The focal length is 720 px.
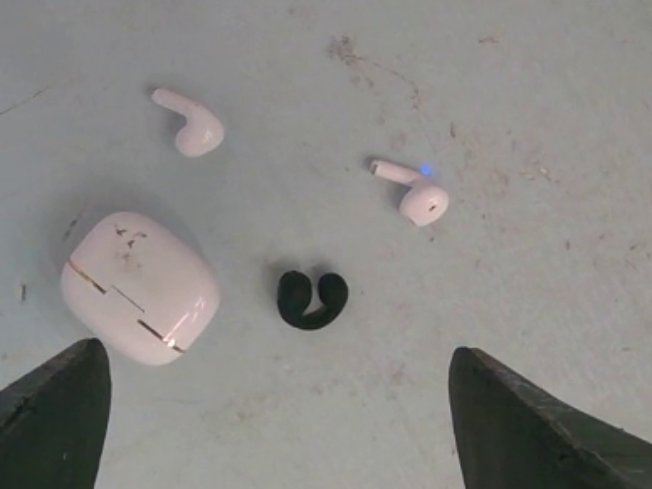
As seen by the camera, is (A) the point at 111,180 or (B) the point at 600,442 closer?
(B) the point at 600,442

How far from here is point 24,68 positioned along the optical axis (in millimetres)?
270

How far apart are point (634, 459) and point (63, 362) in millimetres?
96

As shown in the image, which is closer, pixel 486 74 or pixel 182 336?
pixel 182 336

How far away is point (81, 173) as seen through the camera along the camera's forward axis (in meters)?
0.271

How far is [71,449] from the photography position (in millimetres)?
130

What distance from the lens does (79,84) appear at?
27.2 centimetres

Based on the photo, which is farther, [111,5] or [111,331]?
[111,5]

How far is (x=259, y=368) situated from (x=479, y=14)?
0.525 feet

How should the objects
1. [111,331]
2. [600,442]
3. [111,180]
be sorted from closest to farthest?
1. [600,442]
2. [111,331]
3. [111,180]

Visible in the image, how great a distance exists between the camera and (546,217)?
0.285m

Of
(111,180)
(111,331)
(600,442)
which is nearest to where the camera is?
(600,442)

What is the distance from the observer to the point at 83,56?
272 millimetres

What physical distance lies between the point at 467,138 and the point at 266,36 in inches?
3.40

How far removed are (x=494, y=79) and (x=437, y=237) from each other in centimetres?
6.4

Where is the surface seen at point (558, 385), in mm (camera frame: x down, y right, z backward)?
(55, 90, -284)

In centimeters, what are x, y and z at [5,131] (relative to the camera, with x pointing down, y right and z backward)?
(-4.3, -12.2, -26.9)

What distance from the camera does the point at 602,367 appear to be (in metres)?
0.285

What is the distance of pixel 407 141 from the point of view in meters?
0.281

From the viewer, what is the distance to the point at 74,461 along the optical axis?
0.433 ft

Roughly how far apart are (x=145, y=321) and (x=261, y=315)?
0.046 meters

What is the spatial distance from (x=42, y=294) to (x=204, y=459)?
8.8 centimetres

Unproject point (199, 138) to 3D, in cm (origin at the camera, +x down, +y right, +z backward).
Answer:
(-3.9, -4.7, -26.5)
